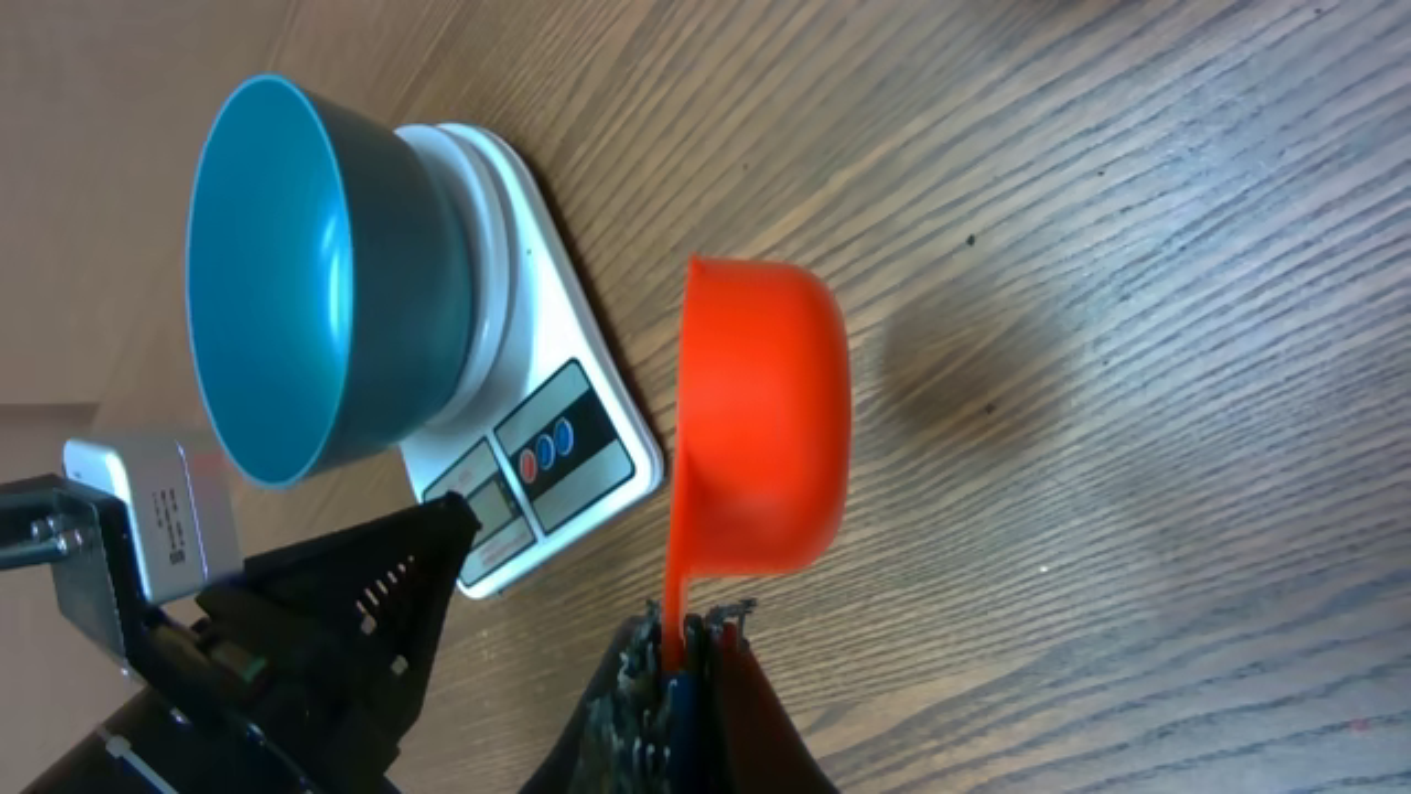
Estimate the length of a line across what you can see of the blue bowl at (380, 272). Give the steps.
Actual size ≈ 13.5 cm
Edges: (329, 102), (329, 466)
Apparent size = 466 − 102 = 364 px
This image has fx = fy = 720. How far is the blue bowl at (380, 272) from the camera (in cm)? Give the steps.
Depth = focal length × actual size ÷ apparent size = 720 × 13.5 ÷ 364 = 26.7 cm
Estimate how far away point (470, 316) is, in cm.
30.2
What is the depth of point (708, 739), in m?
0.070
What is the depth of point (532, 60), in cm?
33.9
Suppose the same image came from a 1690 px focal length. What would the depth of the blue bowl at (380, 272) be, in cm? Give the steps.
Depth = focal length × actual size ÷ apparent size = 1690 × 13.5 ÷ 364 = 62.7 cm
